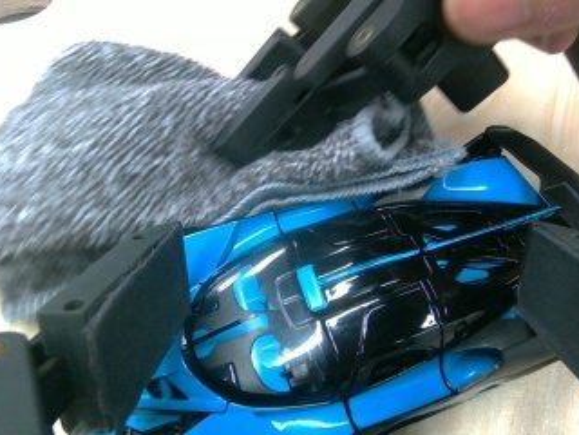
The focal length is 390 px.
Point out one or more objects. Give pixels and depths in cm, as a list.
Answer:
- blue-and-black toy car [339, 307]: 9.0 cm

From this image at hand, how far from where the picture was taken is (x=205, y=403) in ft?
0.29

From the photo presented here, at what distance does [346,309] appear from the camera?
0.295 feet

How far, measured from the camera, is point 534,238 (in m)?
0.08

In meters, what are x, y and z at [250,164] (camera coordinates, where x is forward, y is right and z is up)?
(0.125, -0.012, 0.017)

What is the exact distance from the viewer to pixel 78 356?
5.9 centimetres

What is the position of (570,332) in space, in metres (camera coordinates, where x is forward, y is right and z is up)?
(0.068, 0.051, -0.021)

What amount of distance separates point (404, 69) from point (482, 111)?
116 mm

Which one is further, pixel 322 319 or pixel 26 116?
pixel 26 116

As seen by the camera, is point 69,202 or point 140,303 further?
point 69,202

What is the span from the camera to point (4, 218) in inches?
4.48

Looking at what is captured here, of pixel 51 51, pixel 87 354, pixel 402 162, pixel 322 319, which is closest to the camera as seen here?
pixel 87 354

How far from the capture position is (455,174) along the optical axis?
0.388ft

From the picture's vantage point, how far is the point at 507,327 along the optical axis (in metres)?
0.09

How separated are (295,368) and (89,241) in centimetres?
6.7

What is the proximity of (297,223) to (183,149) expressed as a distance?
0.142ft

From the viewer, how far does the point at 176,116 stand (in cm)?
12.4

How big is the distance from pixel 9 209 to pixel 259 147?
7.2cm
